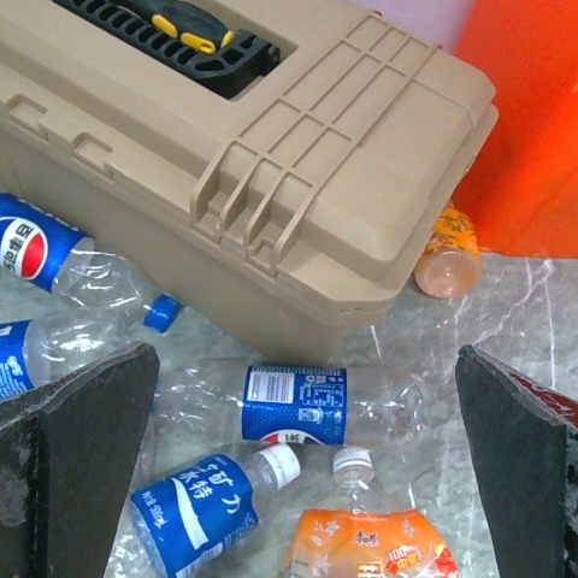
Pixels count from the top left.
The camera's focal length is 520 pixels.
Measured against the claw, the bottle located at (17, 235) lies left.
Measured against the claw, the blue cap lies left.
